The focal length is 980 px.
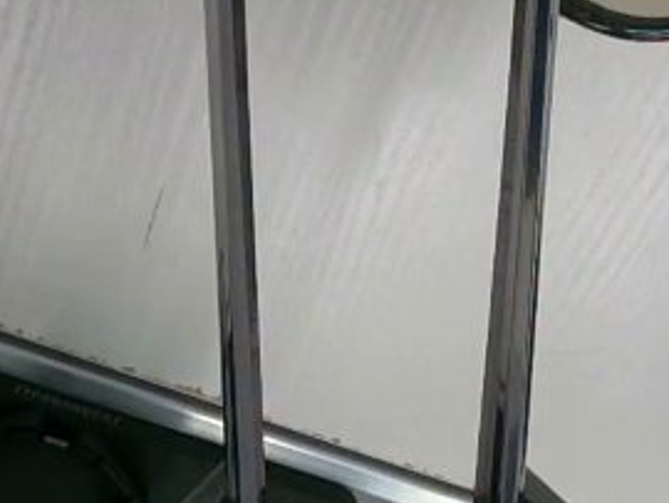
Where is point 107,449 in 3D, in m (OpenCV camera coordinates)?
(-0.071, 0.062, 0.304)

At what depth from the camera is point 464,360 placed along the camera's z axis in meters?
0.299

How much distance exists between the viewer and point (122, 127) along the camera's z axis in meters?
0.270

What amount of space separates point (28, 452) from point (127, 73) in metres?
0.115

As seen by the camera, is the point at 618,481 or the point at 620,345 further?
the point at 618,481

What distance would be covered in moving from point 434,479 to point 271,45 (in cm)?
15.0

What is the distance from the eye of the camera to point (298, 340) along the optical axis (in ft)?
0.975

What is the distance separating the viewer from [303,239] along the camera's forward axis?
0.928ft

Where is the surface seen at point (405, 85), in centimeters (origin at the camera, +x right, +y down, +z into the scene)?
(1.9, -4.3, 26.4)

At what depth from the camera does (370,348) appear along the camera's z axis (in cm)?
29.8

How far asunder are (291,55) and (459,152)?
0.052 meters

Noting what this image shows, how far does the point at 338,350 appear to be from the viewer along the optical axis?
29.8 centimetres

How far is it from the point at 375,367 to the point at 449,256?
4.4 centimetres

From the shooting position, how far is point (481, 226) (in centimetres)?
28.0

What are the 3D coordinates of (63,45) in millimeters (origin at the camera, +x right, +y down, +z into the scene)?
(-69, -52, 261)

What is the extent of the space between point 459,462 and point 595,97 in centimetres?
12.5

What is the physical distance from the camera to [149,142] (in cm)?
27.1

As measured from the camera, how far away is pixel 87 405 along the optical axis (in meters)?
0.305

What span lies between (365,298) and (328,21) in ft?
0.263
